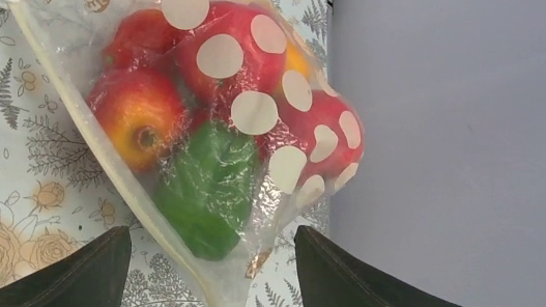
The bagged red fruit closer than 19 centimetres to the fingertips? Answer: yes
